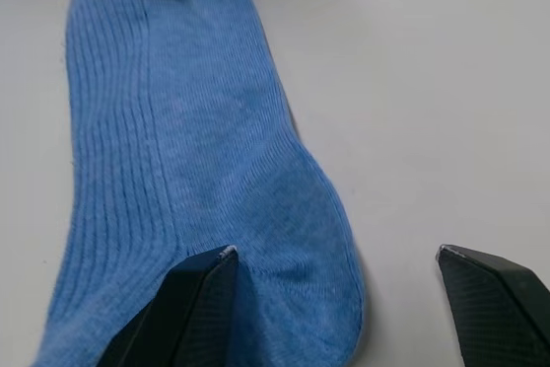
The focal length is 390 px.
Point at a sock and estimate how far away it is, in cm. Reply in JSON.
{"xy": [193, 164], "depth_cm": 11.9}
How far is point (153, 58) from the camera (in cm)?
14.5
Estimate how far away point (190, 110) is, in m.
0.131
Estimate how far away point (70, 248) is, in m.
0.103
